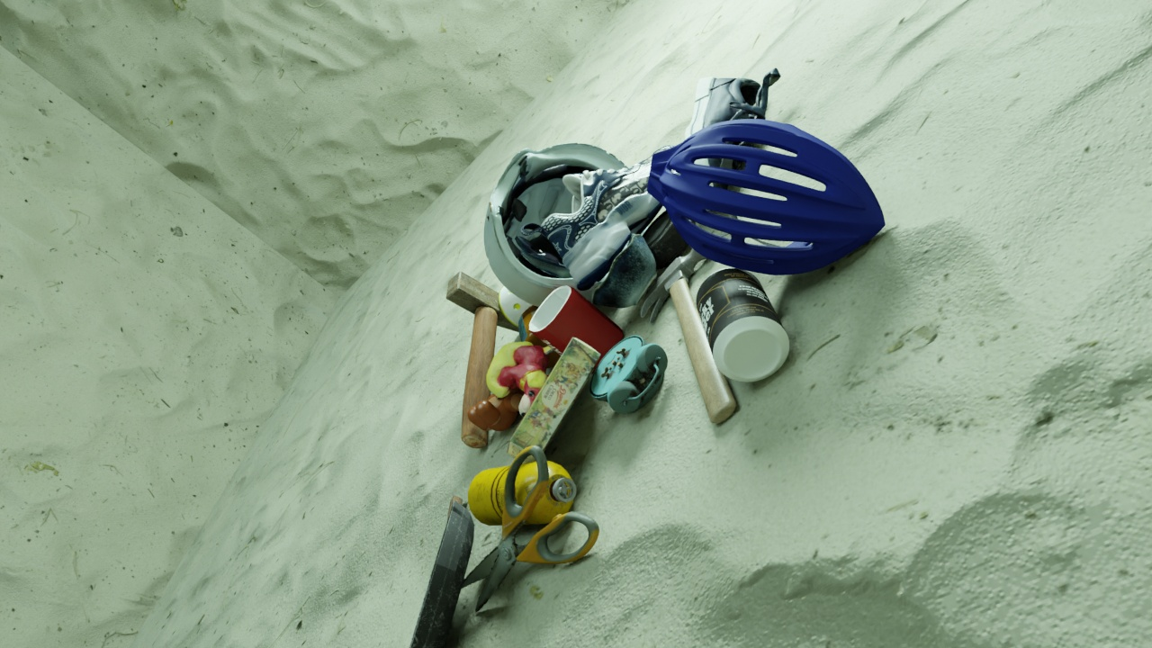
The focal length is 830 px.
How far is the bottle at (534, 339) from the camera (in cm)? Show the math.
Edges: (524, 311), (551, 368)
Physical size ≈ 9.7 cm
Size in pixels = √((551 − 524)² + (368 − 311)²) = 63 px
Depth = focal length × physical size ÷ size in pixels = 830 × 9.7 ÷ 63 = 127.8 cm
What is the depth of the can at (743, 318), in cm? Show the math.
Edges: (715, 272), (766, 378)
Physical size ≈ 11.7 cm
Size in pixels = √((766 − 715)² + (378 − 272)²) = 118 px
Depth = focal length × physical size ÷ size in pixels = 830 × 11.7 ÷ 118 = 82.3 cm
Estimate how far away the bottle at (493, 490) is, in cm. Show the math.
Edges: (467, 504), (571, 504)
Physical size ≈ 11.9 cm
Size in pixels = 571 − 467 = 104 px
Depth = focal length × physical size ÷ size in pixels = 830 × 11.9 ÷ 104 = 95.0 cm
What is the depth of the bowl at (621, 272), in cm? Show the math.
Edges: (643, 237), (596, 305)
Physical size ≈ 10.8 cm
Size in pixels = √((643 − 596)² + (305 − 237)²) = 83 px
Depth = focal length × physical size ÷ size in pixels = 830 × 10.8 ÷ 83 = 108.0 cm
